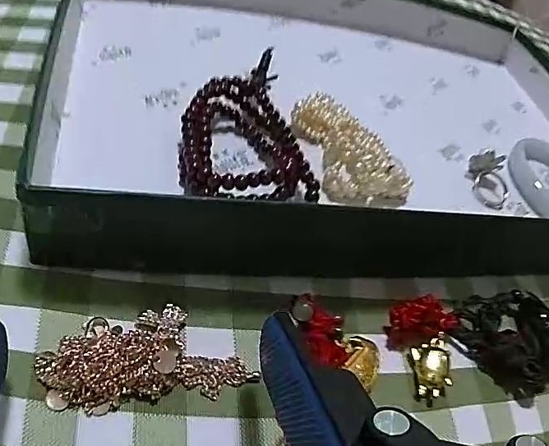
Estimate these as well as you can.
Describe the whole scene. Jewelry is being sorted on a green and white checked cloth. A shallow box with a dark green outside and a white patterned inside holds beads, a ring and a pale bangle, while a heap of rose-gold chains and some gold charms on red and black cords lie in front of it. Part of a dark blue and black gripper reaches in from the bottom edge.
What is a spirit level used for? It is used to check whether a surface is perfectly horizontal or vertical.
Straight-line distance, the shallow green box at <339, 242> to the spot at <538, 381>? 93 mm.
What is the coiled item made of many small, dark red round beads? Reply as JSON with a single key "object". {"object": "beaded necklace"}
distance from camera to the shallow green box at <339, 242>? 158 mm.
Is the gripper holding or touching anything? The gripper doesn't appear to be holding anything, though it covers part of the view near a gold charm on a red cord.
